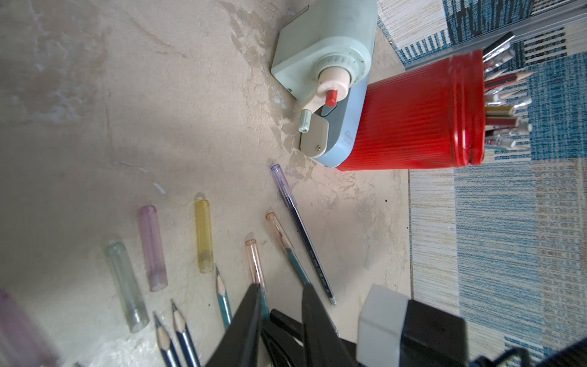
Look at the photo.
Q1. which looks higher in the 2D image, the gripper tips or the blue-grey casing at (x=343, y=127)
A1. the blue-grey casing at (x=343, y=127)

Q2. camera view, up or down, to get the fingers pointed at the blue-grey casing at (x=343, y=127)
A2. up

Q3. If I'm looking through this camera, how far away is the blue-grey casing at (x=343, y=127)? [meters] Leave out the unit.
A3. 0.205

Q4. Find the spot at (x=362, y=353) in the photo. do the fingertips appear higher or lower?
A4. higher

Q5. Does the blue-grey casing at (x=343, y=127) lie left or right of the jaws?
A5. right

